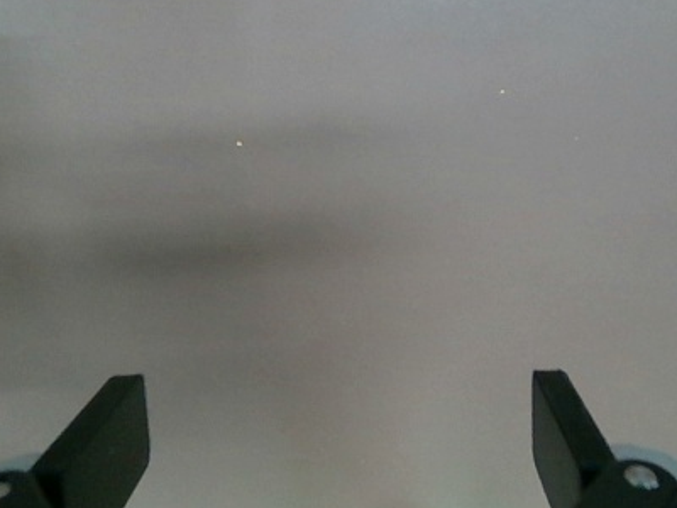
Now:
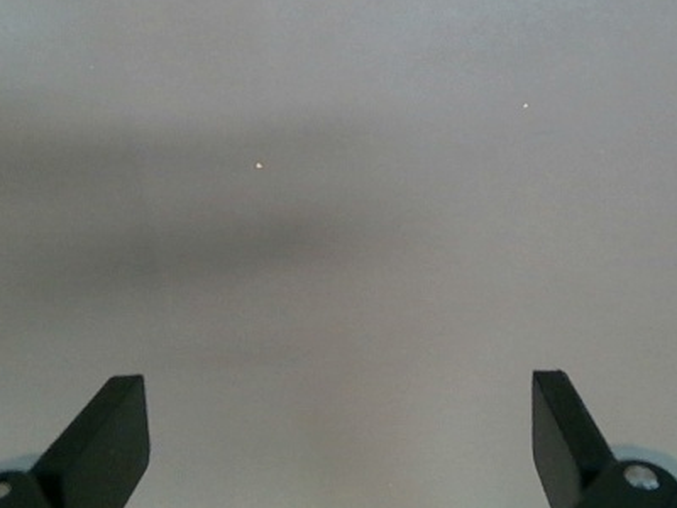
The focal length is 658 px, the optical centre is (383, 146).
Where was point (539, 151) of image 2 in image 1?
[515, 137]
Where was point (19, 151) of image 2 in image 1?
[6, 126]
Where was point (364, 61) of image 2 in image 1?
[346, 45]
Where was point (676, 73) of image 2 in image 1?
[651, 64]
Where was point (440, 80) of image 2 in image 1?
[420, 65]
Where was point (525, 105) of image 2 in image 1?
[503, 92]
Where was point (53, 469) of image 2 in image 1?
on the gripper
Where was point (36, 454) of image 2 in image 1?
on the gripper
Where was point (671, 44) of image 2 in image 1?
[647, 35]
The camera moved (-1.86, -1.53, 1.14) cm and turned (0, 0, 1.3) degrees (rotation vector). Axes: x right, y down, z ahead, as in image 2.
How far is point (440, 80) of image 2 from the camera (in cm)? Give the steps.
Match in image 1: (420, 65)
Lens distortion: small
Corrected for the turn = (420, 65) rotated by (0, 0, -1.3) degrees = (418, 64)
Disparity in x = 418 - 440 = -22 px
Pixels from centre = 418 - 383 = 35 px
Depth = (focal length * move right - pixels from centre * move ahead) / disparity = (658 * (-1.86) - 35 * 1.14) / (-22) = (-1223.88 - 39.9) / (-22) = -1263.78 / (-22) = 57.4 cm
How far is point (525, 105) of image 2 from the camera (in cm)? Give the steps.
Match in image 1: (503, 92)
Lens distortion: small
Corrected for the turn = (503, 92) rotated by (0, 0, -1.3) degrees = (502, 89)
Disparity in x = 502 - 525 = -23 px
Pixels from centre = 502 - 383 = 119 px
Depth = (focal length * move right - pixels from centre * move ahead) / disparity = (658 * (-1.86) - 119 * 1.14) / (-23) = (-1223.88 - 135.66) / (-23) = -1359.54 / (-23) = 59.1 cm
